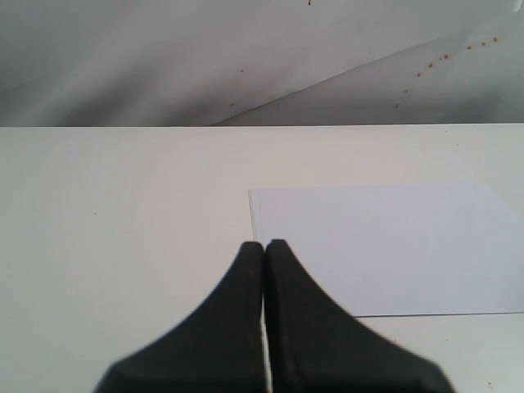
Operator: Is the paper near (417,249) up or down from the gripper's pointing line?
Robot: down
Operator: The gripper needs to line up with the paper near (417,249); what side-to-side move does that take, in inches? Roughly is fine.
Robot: right 7
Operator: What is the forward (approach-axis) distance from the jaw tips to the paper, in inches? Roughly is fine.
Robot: 12
